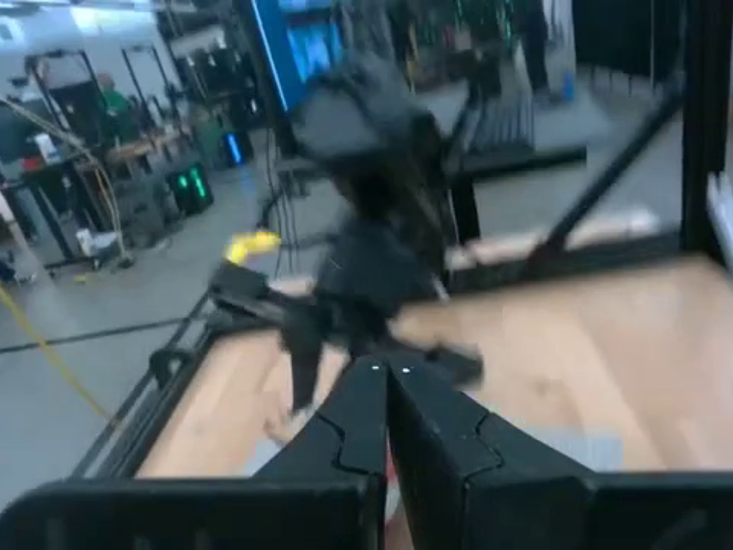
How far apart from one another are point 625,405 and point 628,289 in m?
0.221

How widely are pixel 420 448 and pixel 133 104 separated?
5.535m

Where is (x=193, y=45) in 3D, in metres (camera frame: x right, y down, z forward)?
(-1.801, -2.383, 5.012)

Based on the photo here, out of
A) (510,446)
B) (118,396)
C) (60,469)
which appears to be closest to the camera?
(510,446)

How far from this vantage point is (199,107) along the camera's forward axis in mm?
5084

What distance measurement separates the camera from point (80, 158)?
4203mm

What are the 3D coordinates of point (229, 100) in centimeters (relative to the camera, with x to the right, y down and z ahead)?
(-147.2, -187.5, 522.2)

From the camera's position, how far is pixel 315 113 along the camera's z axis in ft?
0.926

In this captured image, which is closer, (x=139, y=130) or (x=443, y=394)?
(x=443, y=394)

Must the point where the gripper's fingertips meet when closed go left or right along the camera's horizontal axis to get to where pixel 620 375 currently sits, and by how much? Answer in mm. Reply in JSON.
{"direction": "right", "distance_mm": 260}

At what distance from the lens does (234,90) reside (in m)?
5.214

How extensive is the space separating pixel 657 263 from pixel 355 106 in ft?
1.932

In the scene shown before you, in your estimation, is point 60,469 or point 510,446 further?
point 60,469

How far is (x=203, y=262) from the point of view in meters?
3.883

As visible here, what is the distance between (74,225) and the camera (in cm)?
435.9

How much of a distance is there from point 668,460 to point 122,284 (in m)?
4.105

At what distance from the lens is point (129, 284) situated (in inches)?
150.80

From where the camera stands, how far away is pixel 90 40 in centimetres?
454.7

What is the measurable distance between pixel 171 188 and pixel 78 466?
3.472 m

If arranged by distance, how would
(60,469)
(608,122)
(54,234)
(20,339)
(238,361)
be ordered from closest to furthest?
(238,361) < (608,122) < (60,469) < (20,339) < (54,234)

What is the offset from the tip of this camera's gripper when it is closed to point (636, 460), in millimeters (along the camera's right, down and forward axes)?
(226, 138, 323)

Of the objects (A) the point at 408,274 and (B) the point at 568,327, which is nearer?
(A) the point at 408,274

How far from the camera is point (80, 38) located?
15.078ft

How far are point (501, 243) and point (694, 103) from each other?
0.330 metres

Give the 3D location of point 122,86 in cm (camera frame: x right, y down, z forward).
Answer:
(-242.0, -187.3, 474.6)

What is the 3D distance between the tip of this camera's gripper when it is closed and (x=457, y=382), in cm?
20.9

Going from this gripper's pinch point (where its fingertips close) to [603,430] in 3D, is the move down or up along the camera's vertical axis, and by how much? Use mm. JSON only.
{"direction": "down", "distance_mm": 123}
